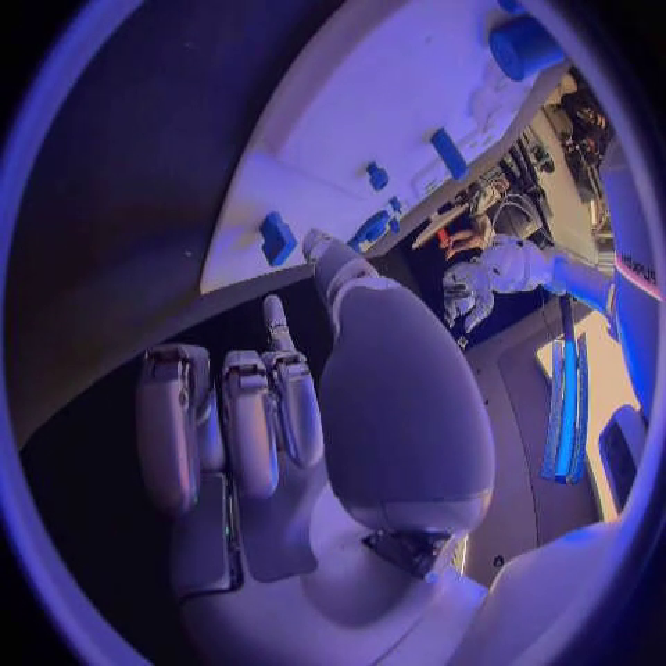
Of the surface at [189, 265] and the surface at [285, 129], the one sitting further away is the surface at [189, 265].
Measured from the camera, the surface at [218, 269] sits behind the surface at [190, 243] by 3.5 centimetres.
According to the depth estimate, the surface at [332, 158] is 8.9 centimetres from the camera.
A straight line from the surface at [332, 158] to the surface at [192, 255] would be 10.4 centimetres long.
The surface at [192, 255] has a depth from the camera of 10.5 centimetres.
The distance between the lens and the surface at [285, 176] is 9.5 centimetres.
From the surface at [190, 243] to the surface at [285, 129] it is 8.1 centimetres.
